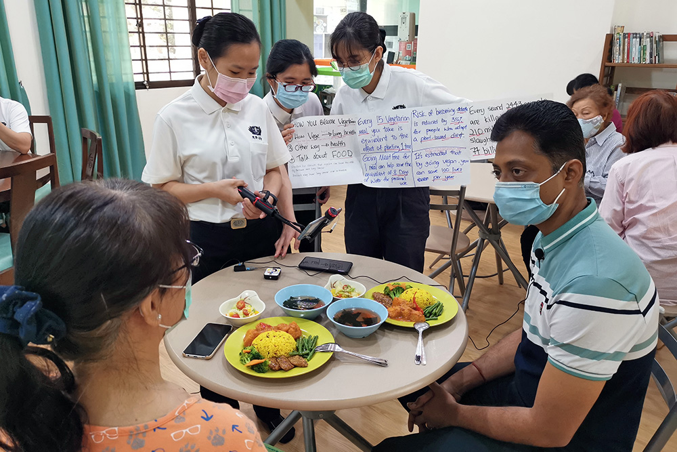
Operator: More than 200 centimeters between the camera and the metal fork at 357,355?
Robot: No.
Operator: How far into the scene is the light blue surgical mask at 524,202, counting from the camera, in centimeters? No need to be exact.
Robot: About 125 centimeters from the camera.
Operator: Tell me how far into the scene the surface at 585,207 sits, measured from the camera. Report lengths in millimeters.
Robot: About 1197 millimeters from the camera.
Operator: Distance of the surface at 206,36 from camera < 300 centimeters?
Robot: Yes.
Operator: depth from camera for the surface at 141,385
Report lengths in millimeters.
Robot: About 931 millimeters.
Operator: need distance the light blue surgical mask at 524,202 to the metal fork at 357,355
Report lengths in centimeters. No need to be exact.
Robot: About 48 centimeters.
